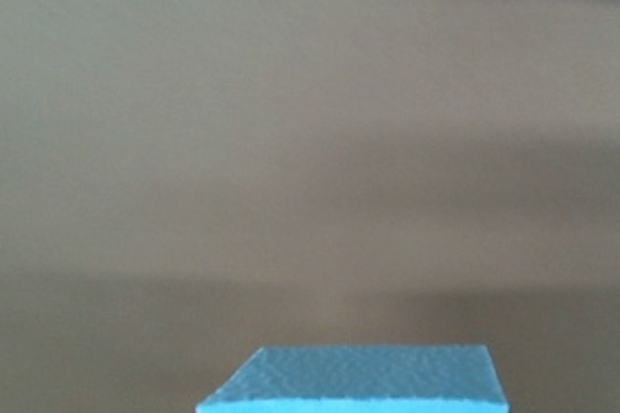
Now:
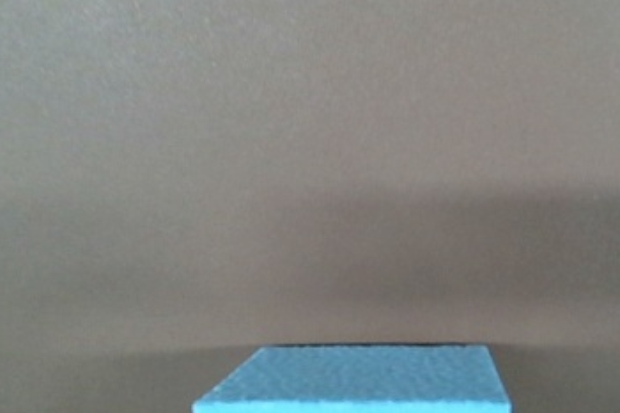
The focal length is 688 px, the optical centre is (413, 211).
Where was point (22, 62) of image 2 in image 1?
[289, 220]
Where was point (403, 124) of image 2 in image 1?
[526, 267]
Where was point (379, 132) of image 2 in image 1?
[511, 271]
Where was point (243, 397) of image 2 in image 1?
moved
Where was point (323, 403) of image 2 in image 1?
moved
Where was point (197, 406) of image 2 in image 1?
moved
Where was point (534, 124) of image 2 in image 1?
[606, 270]
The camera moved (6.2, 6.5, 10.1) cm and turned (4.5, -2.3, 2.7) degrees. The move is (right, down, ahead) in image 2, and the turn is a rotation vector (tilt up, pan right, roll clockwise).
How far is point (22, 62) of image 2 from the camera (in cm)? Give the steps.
Match in image 1: (289, 220)
Lens distortion: small
With the camera's turn undone = (289, 220) rotated by (-4.5, 2.3, -2.7) degrees = (319, 279)
Parallax in x = 319 - 22 = 297 px
Pixels from centre = 319 - 413 = -94 px
Depth = (focal length * move right - pixels from centre * move ahead) / parallax = (688 * 6.2 - (-94) * 10.1) / 297 = (4265.6 - (-949.4)) / 297 = 5215 / 297 = 17.6 cm
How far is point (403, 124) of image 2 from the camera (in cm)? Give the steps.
Match in image 1: (526, 267)
Lens distortion: small
With the camera's turn undone = (526, 267) rotated by (-4.5, 2.3, -2.7) degrees = (560, 316)
Parallax in y = 316 - 124 = 192 px
Pixels from centre = 316 - 211 = 105 px
Depth = (focal length * move down - pixels from centre * move ahead) / parallax = (688 * 6.5 - 105 * 10.1) / 192 = (4472 - 1060.5) / 192 = 3411.5 / 192 = 17.8 cm
